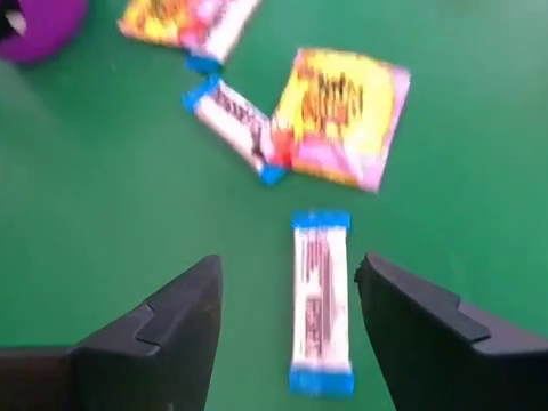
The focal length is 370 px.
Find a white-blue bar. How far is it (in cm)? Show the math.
Position in the image: (320, 299)
Edge pixels: (293, 304), (347, 304)
Size in the image = 347 - 293 = 54 px
True size ≈ 2.8 cm
Depth = focal length · true size / size in the image = 370 · 2.8 / 54 = 19.2 cm
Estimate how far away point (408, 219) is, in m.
0.206
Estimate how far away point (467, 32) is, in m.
0.238
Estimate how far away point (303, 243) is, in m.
0.210
